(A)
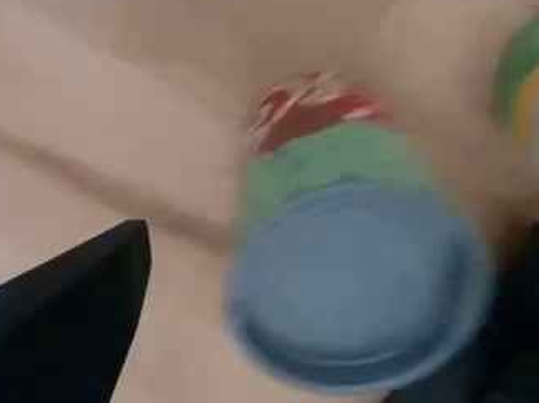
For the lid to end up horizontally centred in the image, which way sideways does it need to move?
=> Left.
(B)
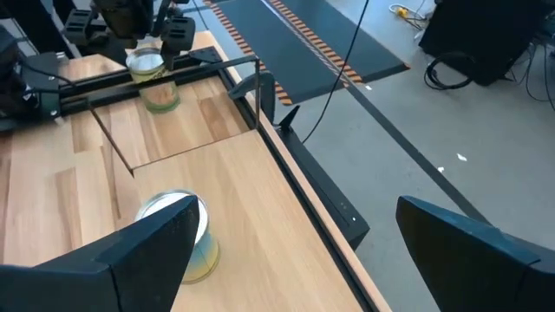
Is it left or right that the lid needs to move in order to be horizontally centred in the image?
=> Right.
